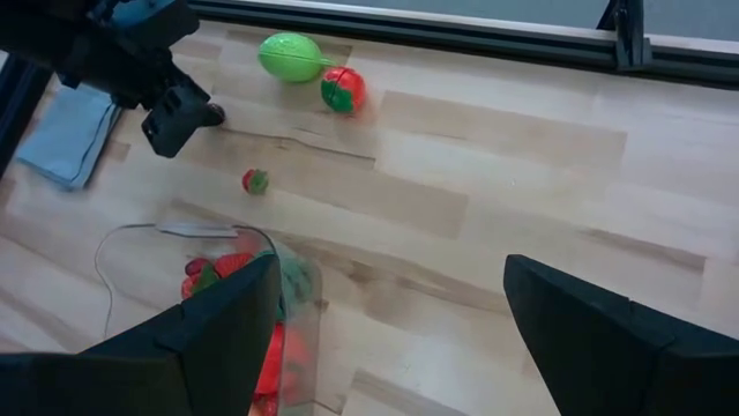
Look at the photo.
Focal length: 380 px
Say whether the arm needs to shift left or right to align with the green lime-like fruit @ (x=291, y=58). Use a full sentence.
With the gripper as reference, the green lime-like fruit @ (x=291, y=58) sits to the left.

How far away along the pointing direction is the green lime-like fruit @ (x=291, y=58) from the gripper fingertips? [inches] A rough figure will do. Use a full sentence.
The fingertips would draw even with the green lime-like fruit @ (x=291, y=58) after a forward move of 12 in.

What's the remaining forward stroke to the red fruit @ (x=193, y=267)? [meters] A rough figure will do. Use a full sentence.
In the gripper's forward direction, the gap from the tips to the red fruit @ (x=193, y=267) measures 0.24 m.

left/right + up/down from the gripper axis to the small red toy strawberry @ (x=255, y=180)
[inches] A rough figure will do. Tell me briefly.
Move 5 in left and 2 in down.

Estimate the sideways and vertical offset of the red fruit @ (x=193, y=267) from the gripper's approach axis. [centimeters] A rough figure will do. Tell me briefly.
Move the gripper 19 cm left and 14 cm down.

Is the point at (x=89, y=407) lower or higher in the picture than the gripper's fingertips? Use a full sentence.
The point at (x=89, y=407) is lower in the picture.

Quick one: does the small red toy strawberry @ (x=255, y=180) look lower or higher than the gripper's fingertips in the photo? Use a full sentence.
The small red toy strawberry @ (x=255, y=180) is higher in the photo.

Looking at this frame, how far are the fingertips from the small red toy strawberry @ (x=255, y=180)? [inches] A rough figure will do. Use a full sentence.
The small red toy strawberry @ (x=255, y=180) sits 12 in from the gripper's fingertips.

